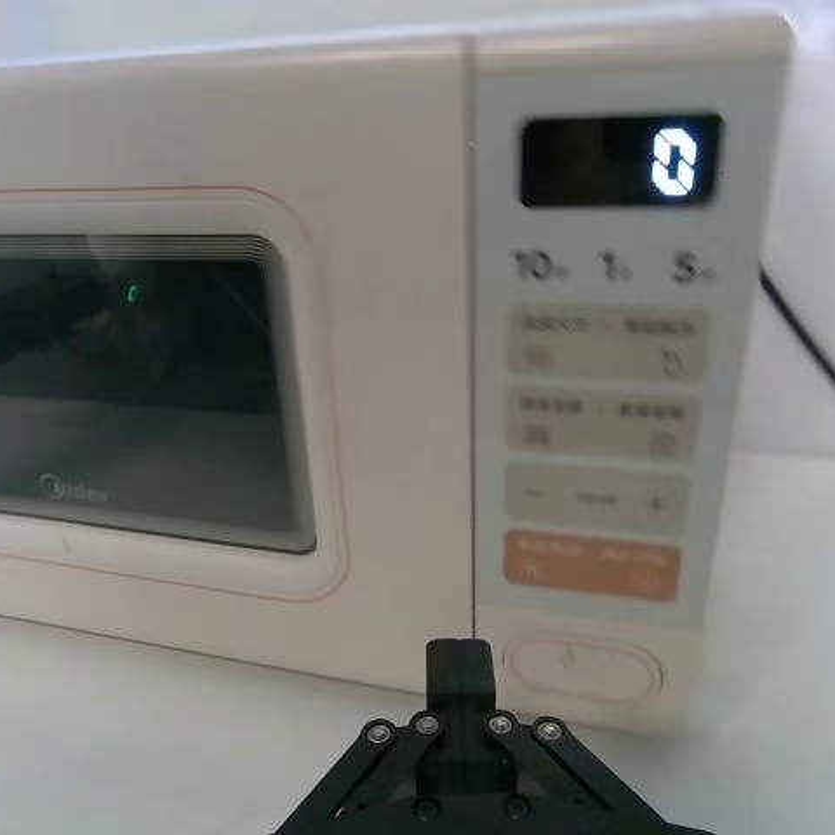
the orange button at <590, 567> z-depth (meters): 0.24
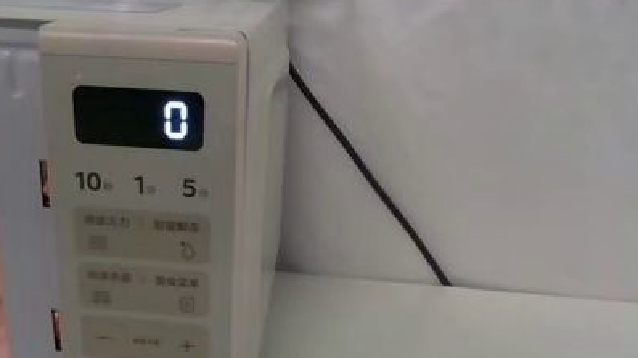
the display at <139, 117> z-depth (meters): 0.26
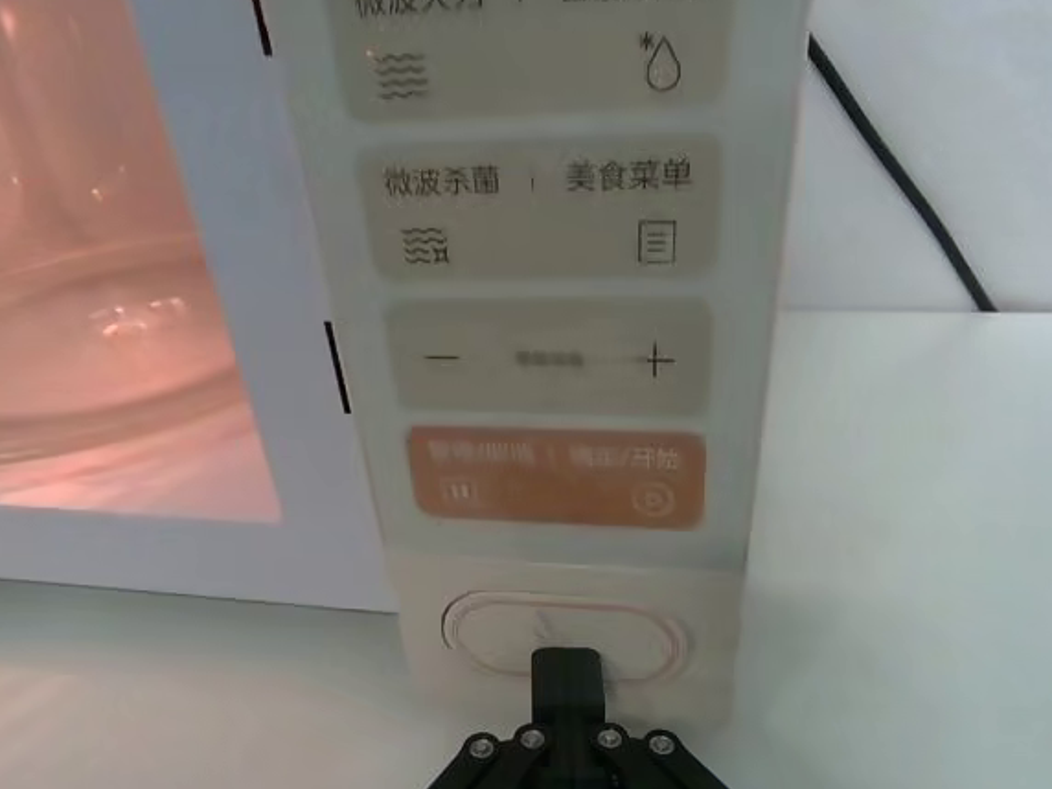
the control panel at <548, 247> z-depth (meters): 0.12
